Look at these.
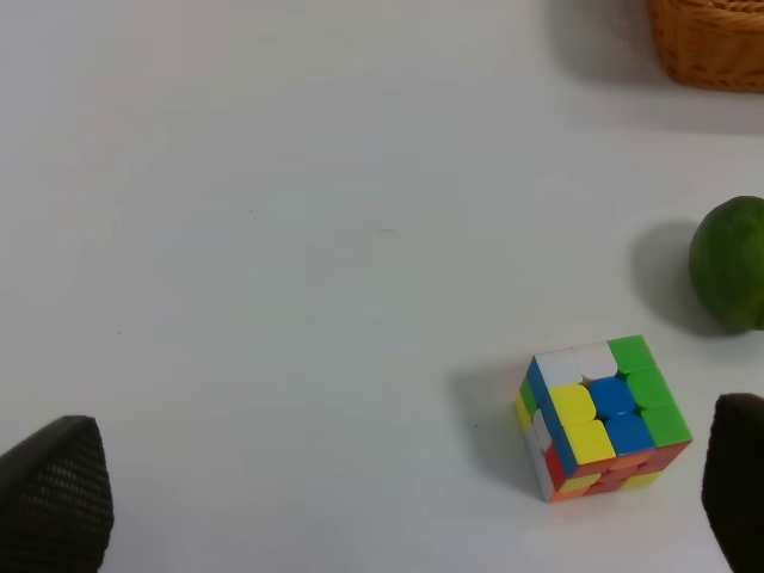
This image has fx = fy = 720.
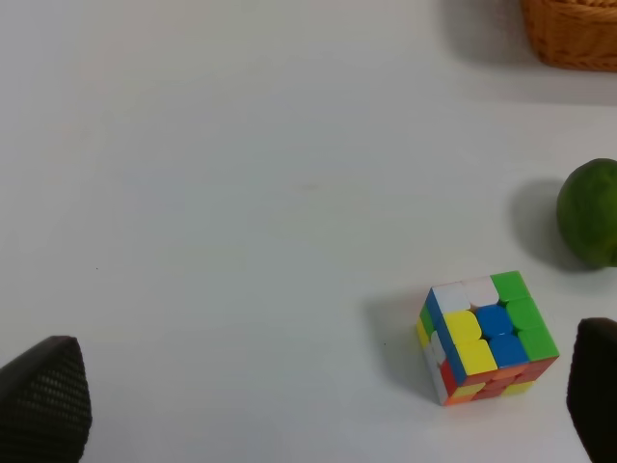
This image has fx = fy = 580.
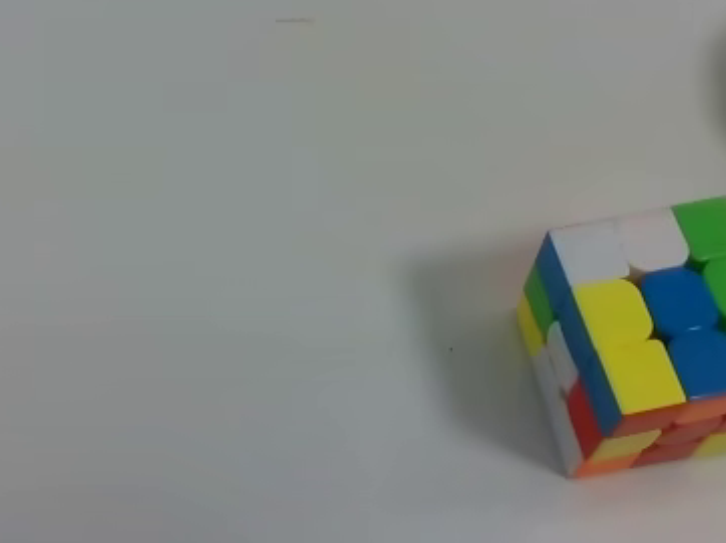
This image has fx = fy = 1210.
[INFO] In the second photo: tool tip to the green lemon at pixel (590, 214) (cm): 25.4
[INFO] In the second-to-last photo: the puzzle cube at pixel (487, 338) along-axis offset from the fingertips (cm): 13.4
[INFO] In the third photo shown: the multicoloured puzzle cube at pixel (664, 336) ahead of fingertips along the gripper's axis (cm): 12.8
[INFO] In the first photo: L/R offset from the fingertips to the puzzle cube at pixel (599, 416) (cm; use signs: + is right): 7.9
